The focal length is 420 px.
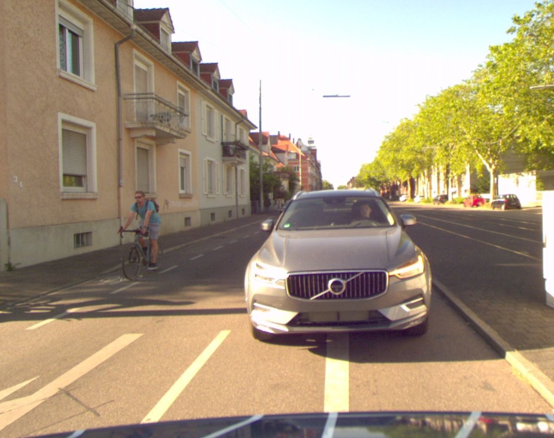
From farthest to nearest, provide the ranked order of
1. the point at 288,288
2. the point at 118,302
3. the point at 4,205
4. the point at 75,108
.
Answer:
1. the point at 75,108
2. the point at 4,205
3. the point at 118,302
4. the point at 288,288

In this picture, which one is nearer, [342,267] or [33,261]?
[342,267]

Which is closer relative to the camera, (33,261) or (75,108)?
(33,261)

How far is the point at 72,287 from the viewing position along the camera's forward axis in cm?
936

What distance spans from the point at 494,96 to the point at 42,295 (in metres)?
32.0

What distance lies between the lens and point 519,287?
640 cm

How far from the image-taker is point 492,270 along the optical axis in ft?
25.7

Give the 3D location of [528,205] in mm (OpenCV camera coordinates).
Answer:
(25920, -1362, 40048)

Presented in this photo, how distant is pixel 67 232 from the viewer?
12167 millimetres

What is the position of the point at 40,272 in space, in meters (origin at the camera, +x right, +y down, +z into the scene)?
(-5.36, 1.21, 10.77)

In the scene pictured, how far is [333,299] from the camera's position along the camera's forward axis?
3713 mm

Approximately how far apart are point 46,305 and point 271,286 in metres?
5.61

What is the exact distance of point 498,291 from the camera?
247 inches

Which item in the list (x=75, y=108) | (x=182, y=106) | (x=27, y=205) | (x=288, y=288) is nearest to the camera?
(x=288, y=288)

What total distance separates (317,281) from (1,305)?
6.48 meters

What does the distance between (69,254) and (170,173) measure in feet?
24.3

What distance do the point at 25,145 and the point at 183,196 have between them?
382 inches

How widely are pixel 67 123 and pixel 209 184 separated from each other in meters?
12.8

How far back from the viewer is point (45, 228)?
11.5 m

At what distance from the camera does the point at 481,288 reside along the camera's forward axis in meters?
6.57

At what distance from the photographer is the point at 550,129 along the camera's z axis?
26.9 m

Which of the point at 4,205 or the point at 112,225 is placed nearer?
the point at 4,205

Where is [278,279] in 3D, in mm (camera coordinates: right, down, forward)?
(51, 562, 4048)
